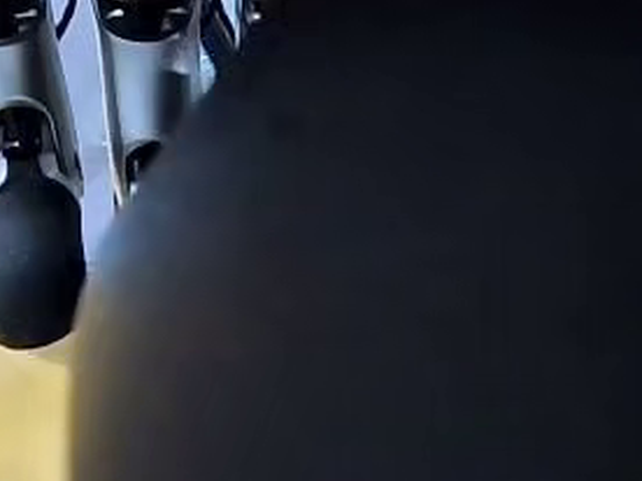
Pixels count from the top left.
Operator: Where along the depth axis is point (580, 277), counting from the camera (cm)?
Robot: 5.1 centimeters from the camera.
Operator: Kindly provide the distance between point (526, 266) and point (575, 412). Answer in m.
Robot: Estimated: 0.010 meters.
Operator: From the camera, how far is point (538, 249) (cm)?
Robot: 5.2 centimeters, roughly.
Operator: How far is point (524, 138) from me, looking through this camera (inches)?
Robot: 2.1 inches, roughly.
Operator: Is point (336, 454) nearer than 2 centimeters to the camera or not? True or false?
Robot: false
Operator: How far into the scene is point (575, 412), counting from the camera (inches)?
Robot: That's 1.9 inches.
